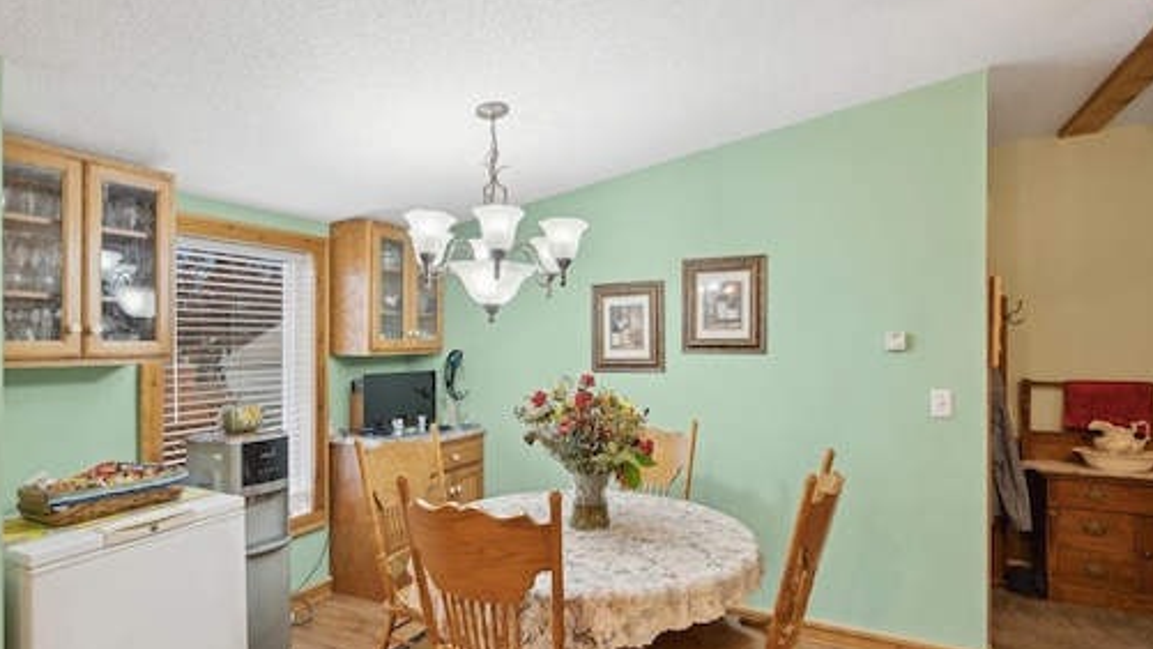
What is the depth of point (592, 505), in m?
2.381
